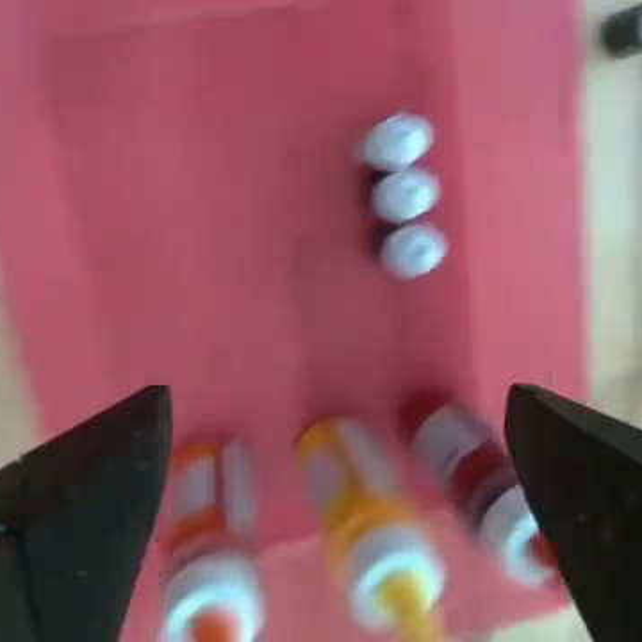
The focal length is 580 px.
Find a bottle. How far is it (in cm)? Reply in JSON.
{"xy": [391, 569], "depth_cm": 17.3}
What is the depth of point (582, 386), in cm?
28.3
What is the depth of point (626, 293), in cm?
27.5
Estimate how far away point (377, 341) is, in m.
0.259
